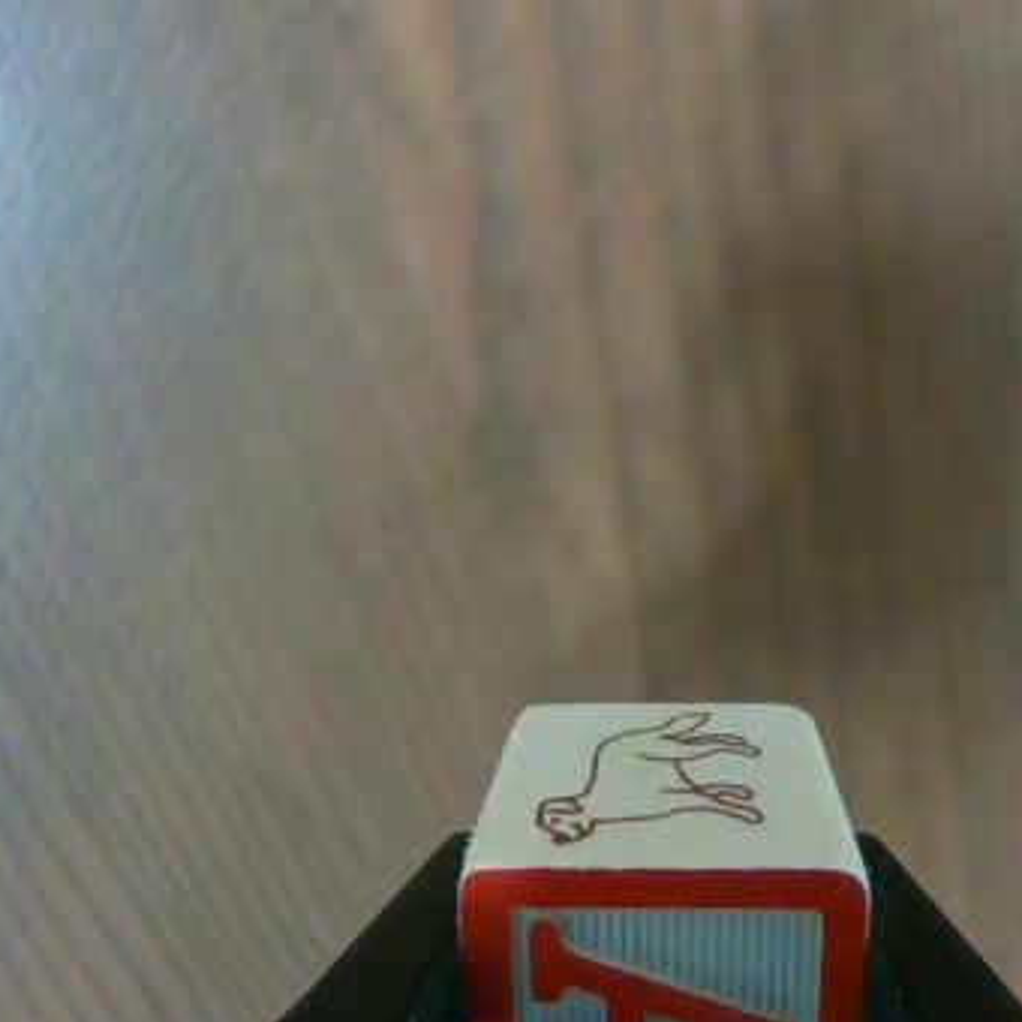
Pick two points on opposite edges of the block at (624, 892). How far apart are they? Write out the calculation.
Actual span: about 2.9 cm
Opposite edges: (461, 892), (867, 892)
Span in pixels = 867 - 461 = 406 px
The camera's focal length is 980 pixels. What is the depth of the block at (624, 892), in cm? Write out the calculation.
Distance = focal length * actual span / span in pixels = 980 * 2.9 / 406 = 7.0 cm
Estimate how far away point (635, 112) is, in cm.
15.0
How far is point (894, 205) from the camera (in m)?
0.170
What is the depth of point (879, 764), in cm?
20.2
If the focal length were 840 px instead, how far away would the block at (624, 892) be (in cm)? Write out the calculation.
Distance = focal length * actual span / span in pixels = 840 * 2.9 / 406 = 6.0 cm
